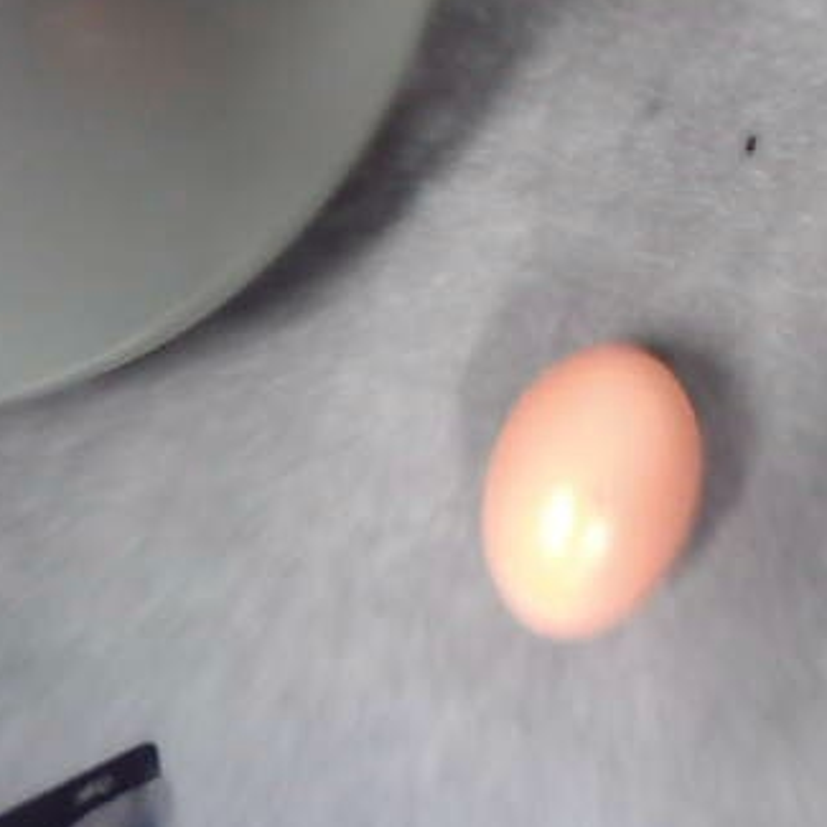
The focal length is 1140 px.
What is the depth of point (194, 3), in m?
0.18
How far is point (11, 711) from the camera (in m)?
0.28
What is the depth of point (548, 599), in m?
0.23
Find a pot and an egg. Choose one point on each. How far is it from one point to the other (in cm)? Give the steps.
Pot: pixel (41, 151), depth ≈ 18.3 cm
Egg: pixel (594, 489), depth ≈ 22.2 cm
Gap across the image ≈ 10.2 cm
Depth gap = 22.2 − 18.3 = 3.9 cm
Total distance = √(gap across the image² + depth gap²) = √(10.2² + 3.9²) = 10.9 cm
